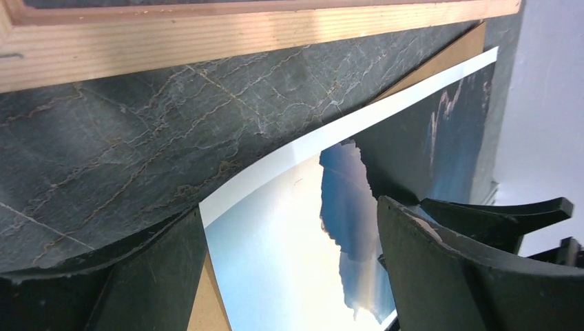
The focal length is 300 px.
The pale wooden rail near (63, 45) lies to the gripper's left.
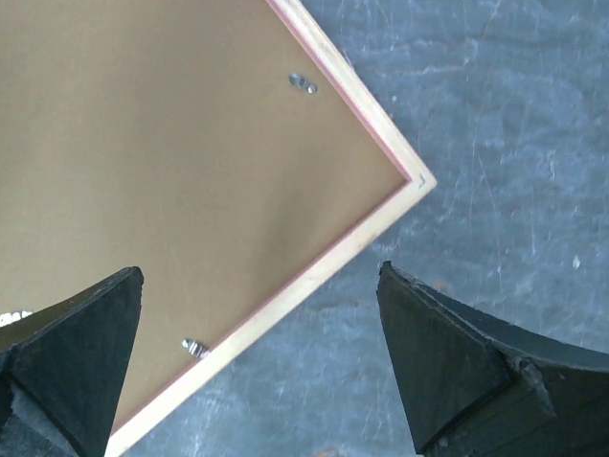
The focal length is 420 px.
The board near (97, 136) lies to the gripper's left.
